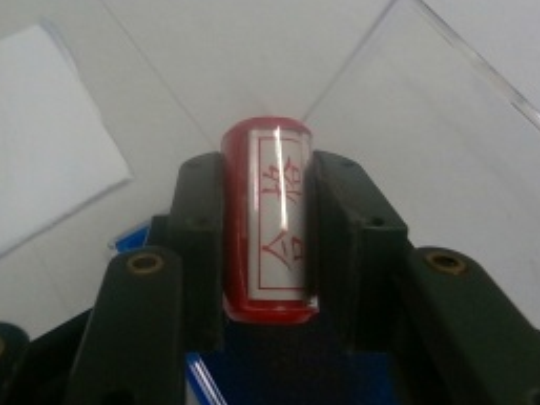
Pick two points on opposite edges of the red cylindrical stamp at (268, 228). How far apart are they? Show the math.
Actual span ≈ 4.1 cm
Endpoints: (266, 118), (271, 321)
Span in the image = √((271 - 266)² + (321 - 118)²) = 203 px
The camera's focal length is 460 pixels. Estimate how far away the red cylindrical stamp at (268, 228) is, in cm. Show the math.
Distance = focal length × actual span / span in the image = 460 × 4.1 / 203 = 9.3 cm
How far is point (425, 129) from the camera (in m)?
0.229
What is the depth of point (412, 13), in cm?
26.6
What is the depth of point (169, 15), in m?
0.256
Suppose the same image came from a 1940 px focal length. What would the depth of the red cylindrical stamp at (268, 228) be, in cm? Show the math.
Distance = focal length × actual span / span in the image = 1940 × 4.1 / 203 = 39.2 cm
